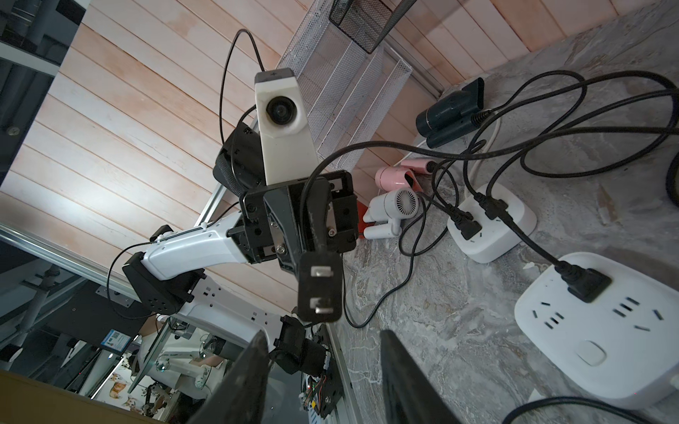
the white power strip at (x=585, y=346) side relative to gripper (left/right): right
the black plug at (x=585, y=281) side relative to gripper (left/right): right
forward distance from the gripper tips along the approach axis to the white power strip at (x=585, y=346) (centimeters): 6.8
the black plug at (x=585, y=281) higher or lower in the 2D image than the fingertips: higher
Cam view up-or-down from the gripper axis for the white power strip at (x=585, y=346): down
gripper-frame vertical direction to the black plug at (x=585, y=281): down
